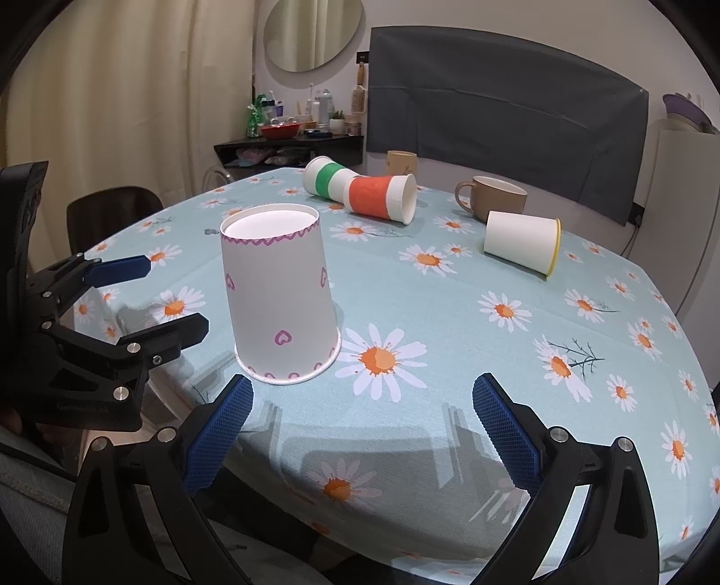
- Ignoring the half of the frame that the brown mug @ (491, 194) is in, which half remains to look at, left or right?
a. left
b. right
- a
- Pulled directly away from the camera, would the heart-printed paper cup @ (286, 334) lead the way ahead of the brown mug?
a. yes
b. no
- b
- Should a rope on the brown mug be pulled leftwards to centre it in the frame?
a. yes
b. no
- a
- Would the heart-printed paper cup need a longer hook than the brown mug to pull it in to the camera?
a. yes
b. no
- b
